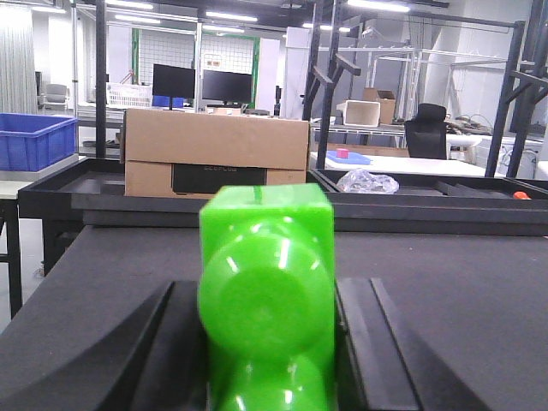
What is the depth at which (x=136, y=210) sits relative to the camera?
3.497 ft

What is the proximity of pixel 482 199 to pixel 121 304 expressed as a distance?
1.123 meters

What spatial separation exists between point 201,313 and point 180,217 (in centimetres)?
102.0

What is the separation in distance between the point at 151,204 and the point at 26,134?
815 mm

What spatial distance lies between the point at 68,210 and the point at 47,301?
73.9 centimetres

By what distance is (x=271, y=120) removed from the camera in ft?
3.547

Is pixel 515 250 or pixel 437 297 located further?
pixel 515 250

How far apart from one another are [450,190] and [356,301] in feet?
6.835

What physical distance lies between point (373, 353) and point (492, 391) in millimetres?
609

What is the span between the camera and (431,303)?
0.797m

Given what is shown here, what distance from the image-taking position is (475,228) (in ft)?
3.989

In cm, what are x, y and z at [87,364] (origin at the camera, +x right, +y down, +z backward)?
(-3.2, 3.2, -7.7)

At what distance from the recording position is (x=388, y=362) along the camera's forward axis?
7.9 cm

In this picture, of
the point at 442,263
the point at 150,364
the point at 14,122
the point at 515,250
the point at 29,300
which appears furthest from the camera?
the point at 14,122

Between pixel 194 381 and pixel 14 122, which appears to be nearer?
pixel 194 381

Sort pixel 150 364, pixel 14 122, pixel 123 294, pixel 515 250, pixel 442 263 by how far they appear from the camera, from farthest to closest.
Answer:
pixel 14 122 > pixel 515 250 > pixel 442 263 > pixel 123 294 > pixel 150 364

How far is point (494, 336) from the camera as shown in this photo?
703 mm

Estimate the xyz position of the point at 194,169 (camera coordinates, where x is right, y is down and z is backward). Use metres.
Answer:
(-0.180, -0.046, -1.098)

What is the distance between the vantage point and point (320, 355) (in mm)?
92

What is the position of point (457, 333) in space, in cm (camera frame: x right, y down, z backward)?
(31.9, 24.2, -70.2)

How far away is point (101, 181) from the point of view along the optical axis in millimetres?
1627

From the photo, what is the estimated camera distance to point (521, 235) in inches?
48.70

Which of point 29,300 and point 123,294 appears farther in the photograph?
point 123,294
